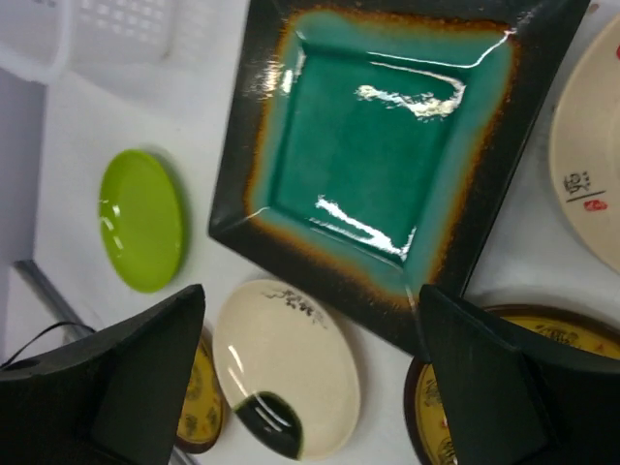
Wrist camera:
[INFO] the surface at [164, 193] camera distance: 37.7 cm.
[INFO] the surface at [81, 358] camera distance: 7.7 cm.
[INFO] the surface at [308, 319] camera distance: 30.4 cm.
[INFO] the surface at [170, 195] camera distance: 36.7 cm.
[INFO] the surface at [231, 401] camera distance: 34.5 cm.
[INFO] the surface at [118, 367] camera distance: 8.3 cm.
